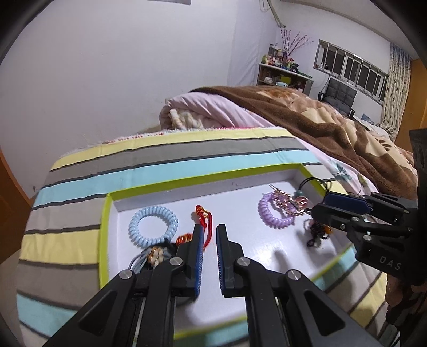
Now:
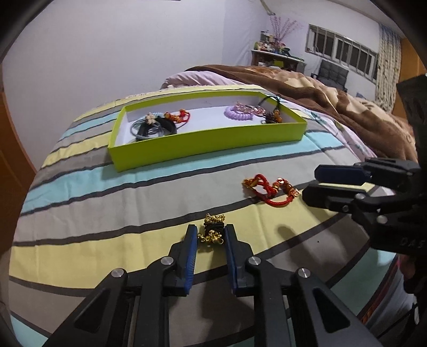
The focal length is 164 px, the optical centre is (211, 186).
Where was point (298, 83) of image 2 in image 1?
[317, 116]
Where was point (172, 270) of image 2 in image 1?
on the gripper
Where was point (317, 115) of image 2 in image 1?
[342, 169]
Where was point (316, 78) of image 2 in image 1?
[324, 98]
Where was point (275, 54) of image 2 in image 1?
[283, 70]
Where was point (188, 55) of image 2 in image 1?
[193, 66]
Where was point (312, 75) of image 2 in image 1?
[320, 94]
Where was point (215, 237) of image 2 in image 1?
out of view
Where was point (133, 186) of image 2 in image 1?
out of view
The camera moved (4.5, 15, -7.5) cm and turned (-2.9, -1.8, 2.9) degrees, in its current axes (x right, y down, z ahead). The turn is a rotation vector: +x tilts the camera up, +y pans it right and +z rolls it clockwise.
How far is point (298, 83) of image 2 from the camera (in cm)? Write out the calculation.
Same point in image 1: (317, 116)
Lens distortion: too large to triangulate
Estimated depth: about 63.3 cm
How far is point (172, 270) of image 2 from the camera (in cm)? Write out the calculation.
Same point in image 1: it moves with the camera, so can't triangulate
Estimated depth: about 7.1 cm
